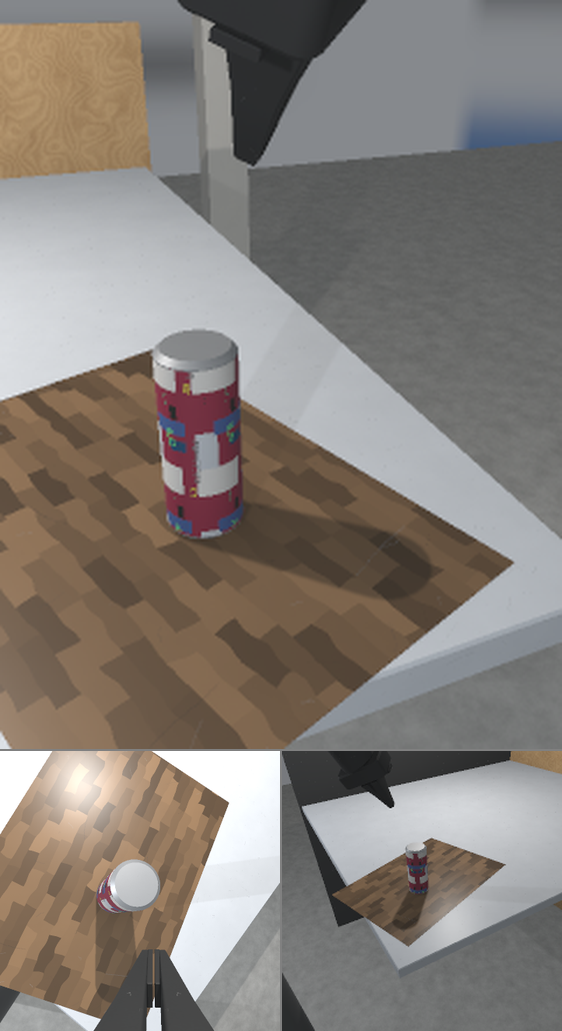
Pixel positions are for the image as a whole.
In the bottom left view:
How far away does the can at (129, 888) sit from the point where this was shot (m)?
It's 0.239 m away.

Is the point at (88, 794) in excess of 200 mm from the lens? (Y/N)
Y

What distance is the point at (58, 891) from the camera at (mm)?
Estimated at 349 mm.

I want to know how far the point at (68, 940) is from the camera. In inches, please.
I'd say 13.6 in.

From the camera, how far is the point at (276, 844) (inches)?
18.5 in, roughly.

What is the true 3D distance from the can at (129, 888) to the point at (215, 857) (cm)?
24.6 cm

